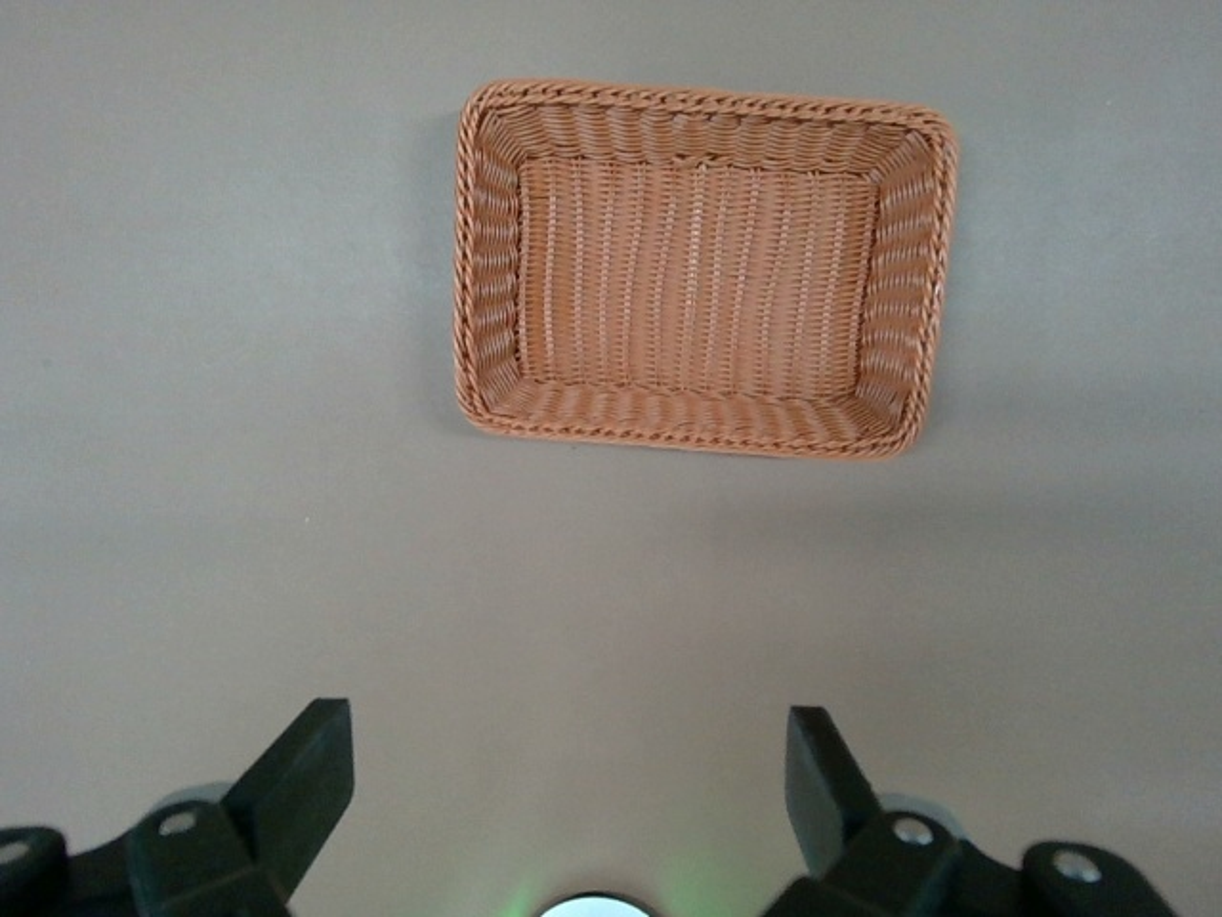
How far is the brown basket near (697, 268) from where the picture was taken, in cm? ~57.5cm
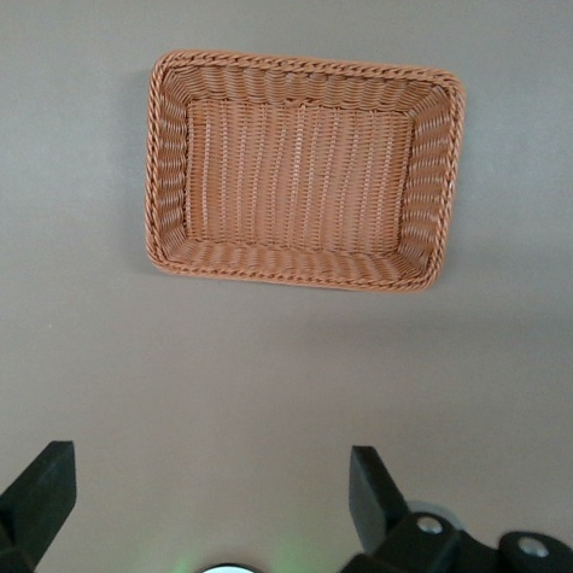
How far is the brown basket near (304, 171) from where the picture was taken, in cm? ~57.5cm
